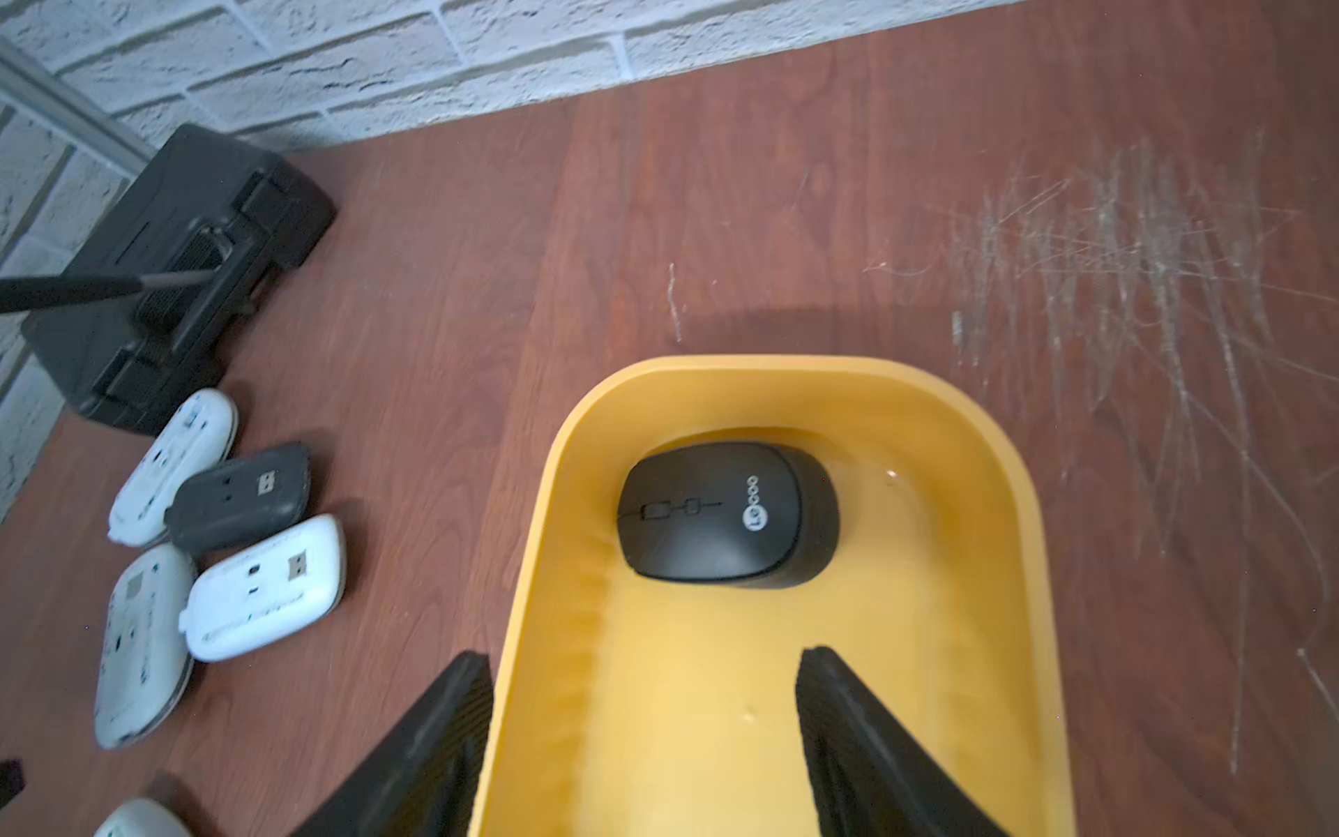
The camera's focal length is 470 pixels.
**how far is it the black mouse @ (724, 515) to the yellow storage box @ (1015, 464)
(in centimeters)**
They're about 9.8cm apart.

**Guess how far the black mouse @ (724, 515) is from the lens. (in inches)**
7.6in from the camera.

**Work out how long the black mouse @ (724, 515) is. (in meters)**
About 0.096m, I think.

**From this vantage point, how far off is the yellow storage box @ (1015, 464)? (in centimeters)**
14.0cm.

